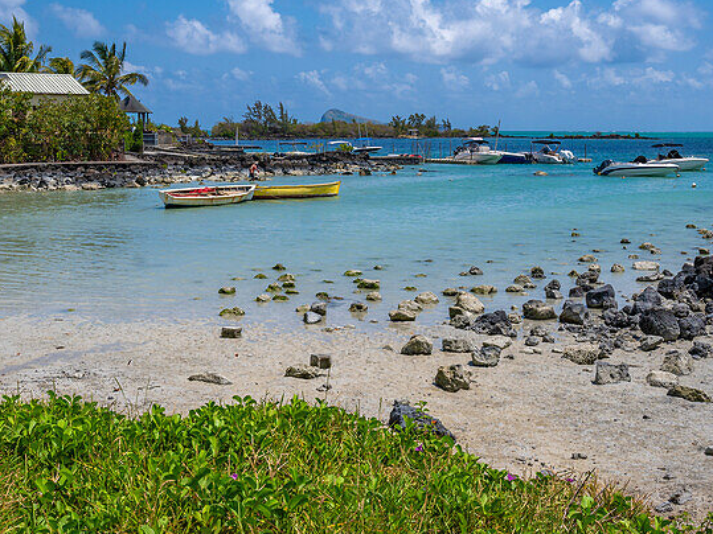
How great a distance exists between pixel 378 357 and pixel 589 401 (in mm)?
2947

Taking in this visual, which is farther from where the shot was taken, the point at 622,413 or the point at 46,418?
the point at 622,413

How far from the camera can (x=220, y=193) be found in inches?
1404

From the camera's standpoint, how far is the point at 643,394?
9.24 meters

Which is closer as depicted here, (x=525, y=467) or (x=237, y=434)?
(x=237, y=434)

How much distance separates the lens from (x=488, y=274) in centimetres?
1833

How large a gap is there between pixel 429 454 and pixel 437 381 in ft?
13.1

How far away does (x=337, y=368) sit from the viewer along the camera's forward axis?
1013 cm

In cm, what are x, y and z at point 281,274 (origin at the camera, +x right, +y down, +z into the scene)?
(-174, 16, 1788)

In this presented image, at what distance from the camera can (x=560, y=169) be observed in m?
80.1

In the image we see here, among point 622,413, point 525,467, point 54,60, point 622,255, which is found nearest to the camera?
point 525,467

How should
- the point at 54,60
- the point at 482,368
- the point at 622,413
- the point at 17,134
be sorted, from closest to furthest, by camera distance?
the point at 622,413, the point at 482,368, the point at 17,134, the point at 54,60

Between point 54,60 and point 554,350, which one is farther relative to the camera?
point 54,60

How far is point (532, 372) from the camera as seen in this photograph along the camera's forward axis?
1017 cm

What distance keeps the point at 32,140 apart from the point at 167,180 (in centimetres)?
979

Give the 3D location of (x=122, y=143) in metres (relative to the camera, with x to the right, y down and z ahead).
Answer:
(-17.77, -9.38, 58.27)

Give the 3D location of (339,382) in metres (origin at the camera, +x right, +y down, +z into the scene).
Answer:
(-0.21, 1.39, 9.45)

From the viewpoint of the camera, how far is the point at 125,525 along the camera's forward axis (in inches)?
151

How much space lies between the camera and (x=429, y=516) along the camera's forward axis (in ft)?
13.8

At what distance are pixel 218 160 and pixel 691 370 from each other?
5827 cm

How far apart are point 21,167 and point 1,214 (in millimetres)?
19347

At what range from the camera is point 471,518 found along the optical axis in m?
4.23

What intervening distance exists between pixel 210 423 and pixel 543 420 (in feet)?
14.0
